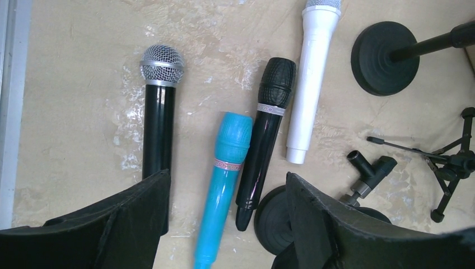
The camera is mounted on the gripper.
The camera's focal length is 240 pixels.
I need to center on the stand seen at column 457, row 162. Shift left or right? right
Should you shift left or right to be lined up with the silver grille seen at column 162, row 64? left
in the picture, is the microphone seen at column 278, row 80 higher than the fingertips yes
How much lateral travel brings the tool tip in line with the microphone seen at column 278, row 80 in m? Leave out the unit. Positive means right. 0.054
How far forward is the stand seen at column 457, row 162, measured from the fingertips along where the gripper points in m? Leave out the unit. 0.112
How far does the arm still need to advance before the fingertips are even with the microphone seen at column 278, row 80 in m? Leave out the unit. 0.170
